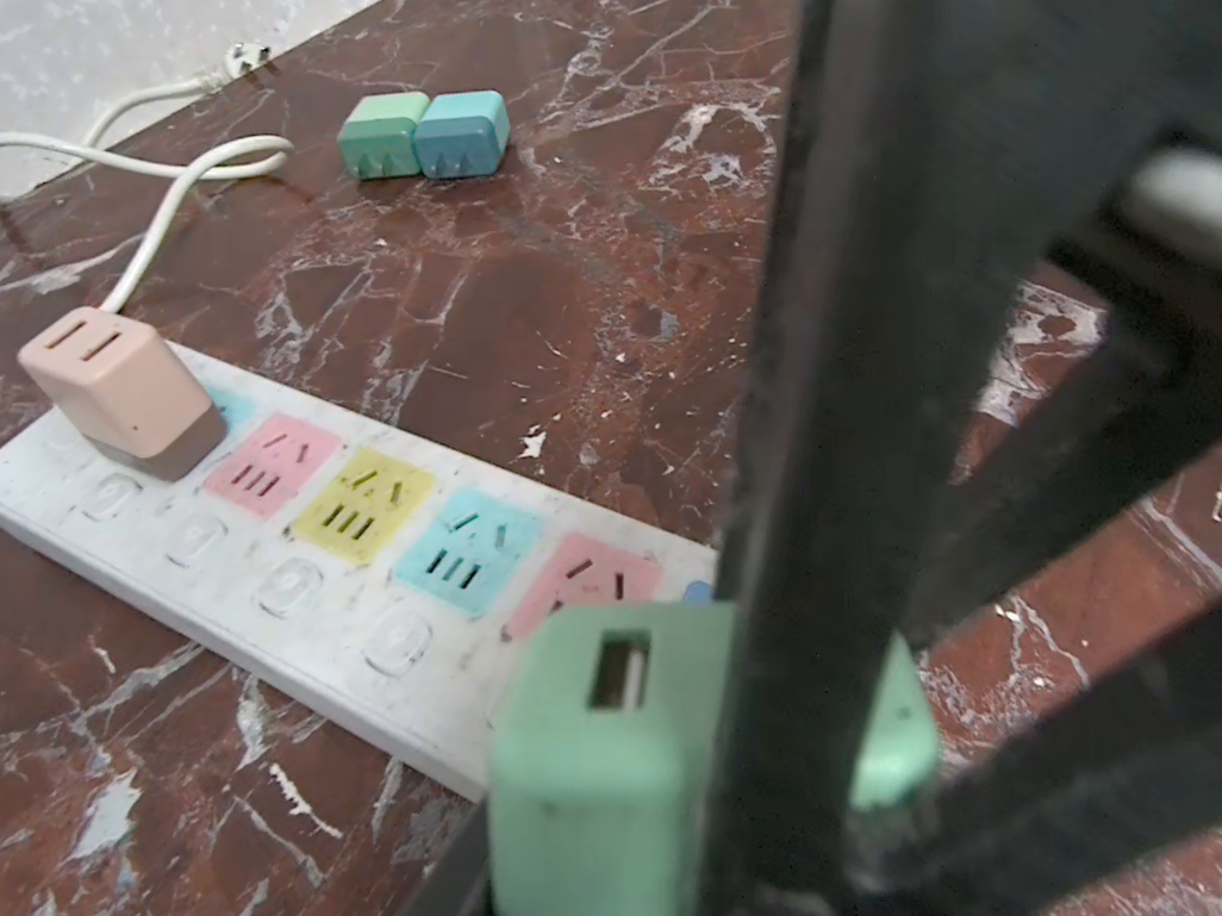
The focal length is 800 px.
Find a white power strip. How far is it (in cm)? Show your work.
Pixel: (367, 565)
Endpoints: (279, 689), (382, 423)
Apparent span = sqrt((382 - 279)^2 + (689 - 423)^2) = 285 px
True span: about 8.4 cm
Depth = focal length * true span / apparent span = 800 * 8.4 / 285 = 23.6 cm
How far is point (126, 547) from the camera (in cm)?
25.2
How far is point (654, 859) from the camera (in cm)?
6.9
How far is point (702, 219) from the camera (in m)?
0.40
